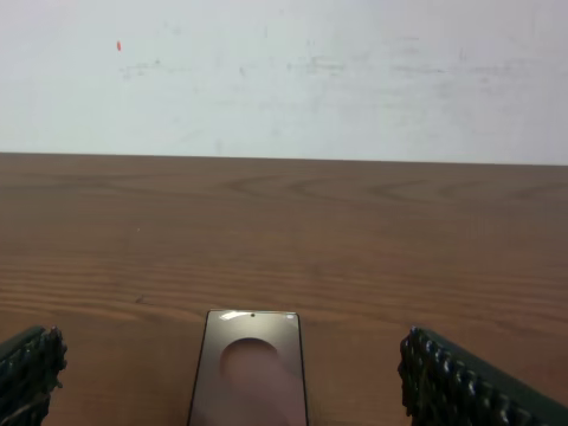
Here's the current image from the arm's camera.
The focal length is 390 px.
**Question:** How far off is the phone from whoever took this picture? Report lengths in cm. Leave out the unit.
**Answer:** 26.7

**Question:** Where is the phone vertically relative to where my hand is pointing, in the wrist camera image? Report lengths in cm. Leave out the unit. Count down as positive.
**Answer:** +15.6

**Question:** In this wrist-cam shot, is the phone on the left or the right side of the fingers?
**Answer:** right

